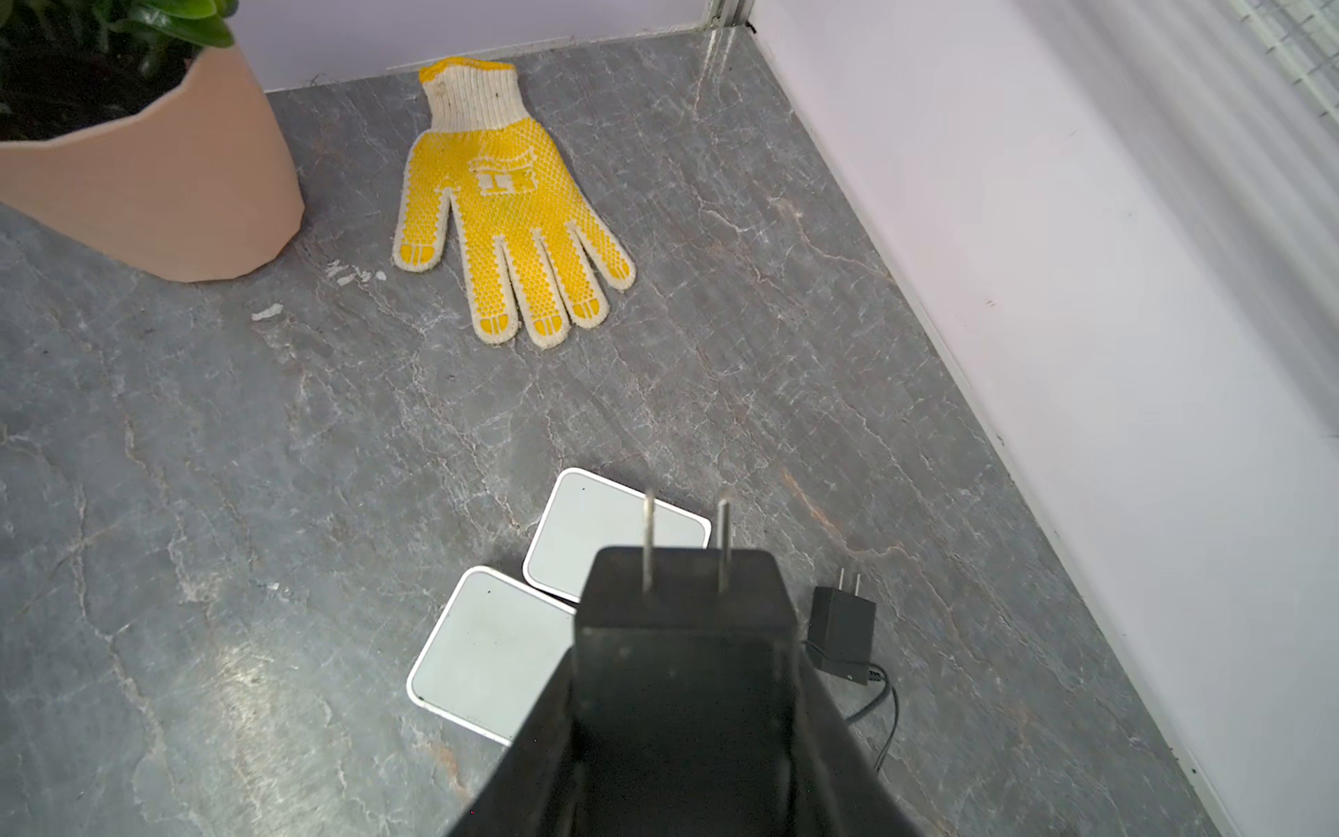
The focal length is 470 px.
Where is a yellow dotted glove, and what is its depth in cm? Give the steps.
Location: (508, 196)
Opposite edges: (430, 126), (563, 340)
Size in the image = sqrt((563 - 430)^2 + (340 - 126)^2) = 252 px
True size ≈ 19.4 cm
Depth = focal length * true size / size in the image = 470 * 19.4 / 252 = 36.2 cm
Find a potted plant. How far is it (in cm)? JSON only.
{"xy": [159, 182], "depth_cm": 23.0}
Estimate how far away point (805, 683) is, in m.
0.072
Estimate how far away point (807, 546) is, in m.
0.344
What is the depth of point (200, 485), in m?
0.269
